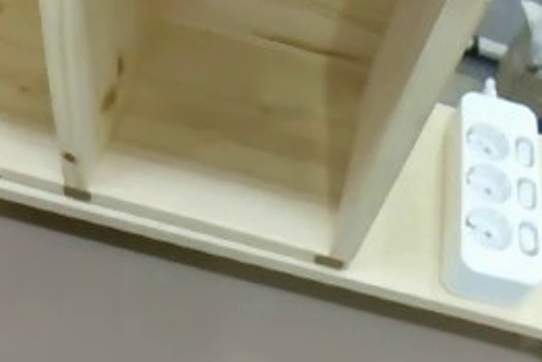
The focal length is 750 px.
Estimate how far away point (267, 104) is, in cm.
58.5
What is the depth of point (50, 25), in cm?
37.9
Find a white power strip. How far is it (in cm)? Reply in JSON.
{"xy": [493, 145], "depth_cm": 58.7}
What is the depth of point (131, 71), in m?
0.554
